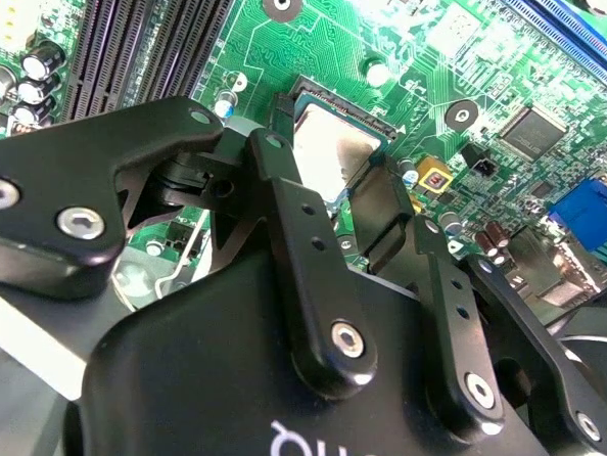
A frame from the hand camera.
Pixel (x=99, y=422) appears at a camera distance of 0.050 m.
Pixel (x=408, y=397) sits 0.074 m from the camera.
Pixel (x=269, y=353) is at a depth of 0.067 m.
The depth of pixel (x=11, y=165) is 0.067 m.
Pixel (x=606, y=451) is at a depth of 0.084 m.
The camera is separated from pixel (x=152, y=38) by 0.125 m.
